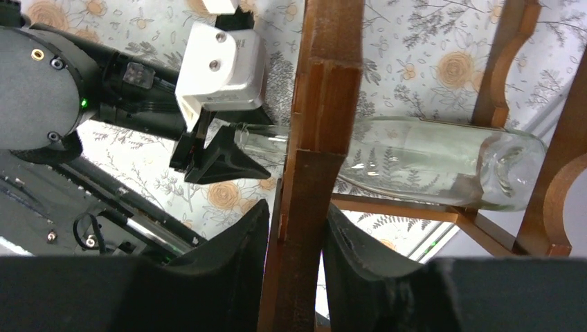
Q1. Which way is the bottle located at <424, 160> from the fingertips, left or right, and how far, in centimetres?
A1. Right: 12.9 cm

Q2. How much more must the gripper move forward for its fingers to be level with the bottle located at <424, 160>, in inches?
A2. 4.6 in

